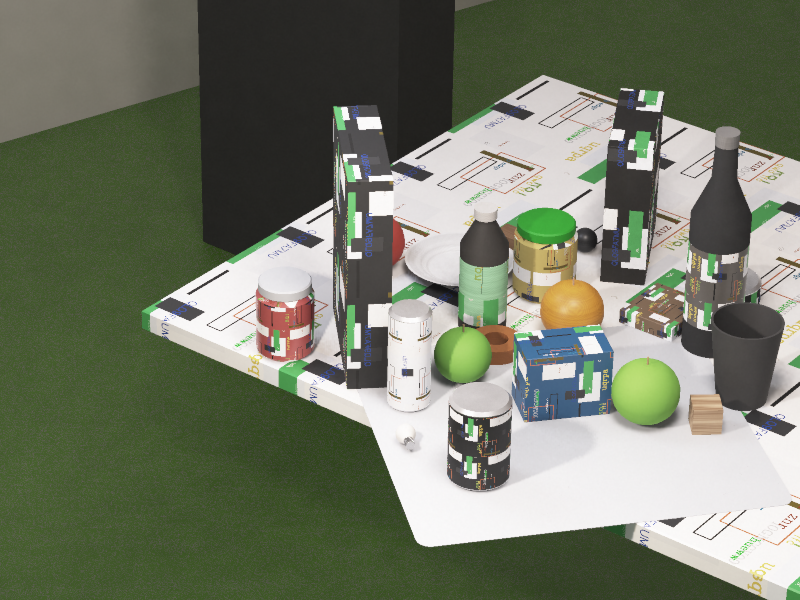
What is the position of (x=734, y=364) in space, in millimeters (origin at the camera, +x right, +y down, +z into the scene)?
(405, 78, 3461)

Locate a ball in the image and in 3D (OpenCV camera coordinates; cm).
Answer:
[586, 240], at (24.9, -7.9, 381.7)

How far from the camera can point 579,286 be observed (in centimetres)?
360.8

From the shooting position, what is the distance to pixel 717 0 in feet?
21.693

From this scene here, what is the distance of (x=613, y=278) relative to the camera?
3765mm

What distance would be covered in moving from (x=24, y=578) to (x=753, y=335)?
5.152ft

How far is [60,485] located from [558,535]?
2.789 feet

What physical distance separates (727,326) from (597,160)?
61.3 cm

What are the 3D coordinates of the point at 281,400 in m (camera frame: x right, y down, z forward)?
(-0.211, 0.179, 5.098)

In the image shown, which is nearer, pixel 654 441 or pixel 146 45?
pixel 654 441

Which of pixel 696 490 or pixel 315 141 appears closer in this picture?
pixel 696 490

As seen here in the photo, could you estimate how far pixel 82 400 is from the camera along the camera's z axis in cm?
508.8

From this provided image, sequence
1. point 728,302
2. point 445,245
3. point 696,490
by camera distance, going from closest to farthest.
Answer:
point 696,490
point 728,302
point 445,245

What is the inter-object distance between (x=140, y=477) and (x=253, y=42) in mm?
892

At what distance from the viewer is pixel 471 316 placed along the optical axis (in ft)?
11.922

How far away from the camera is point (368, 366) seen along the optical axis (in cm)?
351.6

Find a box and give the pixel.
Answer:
(562,373)

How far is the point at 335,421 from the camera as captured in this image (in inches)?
198.45

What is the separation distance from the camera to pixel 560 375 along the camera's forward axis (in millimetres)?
3447
